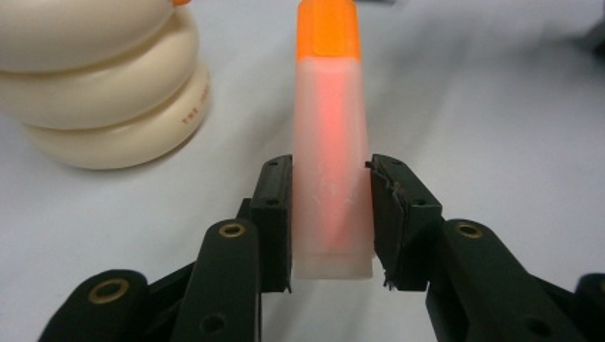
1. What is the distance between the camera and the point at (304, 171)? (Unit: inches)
Roughly 3.4 in from the viewpoint.
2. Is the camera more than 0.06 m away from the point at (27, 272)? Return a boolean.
True
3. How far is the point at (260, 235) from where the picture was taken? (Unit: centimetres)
Depth: 7.3 cm.
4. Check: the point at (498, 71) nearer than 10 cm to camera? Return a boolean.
False
